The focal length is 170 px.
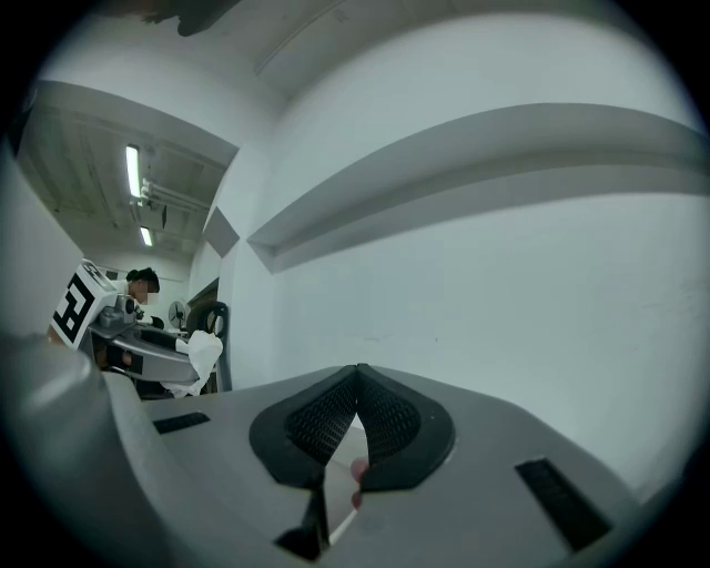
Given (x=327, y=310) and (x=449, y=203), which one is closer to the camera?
(x=449, y=203)

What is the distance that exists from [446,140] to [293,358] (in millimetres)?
861

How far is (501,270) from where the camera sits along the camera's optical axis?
0.297 meters

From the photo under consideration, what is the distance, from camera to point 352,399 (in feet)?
0.314

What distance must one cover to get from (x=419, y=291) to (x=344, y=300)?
23.6 cm

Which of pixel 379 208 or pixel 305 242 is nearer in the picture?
pixel 379 208

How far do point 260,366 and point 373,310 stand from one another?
63.2cm

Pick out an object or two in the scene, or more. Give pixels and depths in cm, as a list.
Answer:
- point (357, 372): 9.9 cm

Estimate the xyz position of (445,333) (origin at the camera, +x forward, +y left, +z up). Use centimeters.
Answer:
(34.8, -20.3, -11.5)

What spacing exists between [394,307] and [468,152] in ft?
1.479

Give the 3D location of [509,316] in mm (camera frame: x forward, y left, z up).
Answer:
(275, -321, -71)

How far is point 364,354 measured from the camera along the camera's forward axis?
1.493 ft

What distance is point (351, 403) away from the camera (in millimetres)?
95

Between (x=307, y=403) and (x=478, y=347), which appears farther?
(x=478, y=347)

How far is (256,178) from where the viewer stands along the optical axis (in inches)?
30.85

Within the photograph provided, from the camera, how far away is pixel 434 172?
15.67 inches

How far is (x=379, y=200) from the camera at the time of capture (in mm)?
505

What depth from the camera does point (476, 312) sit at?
0.317 meters
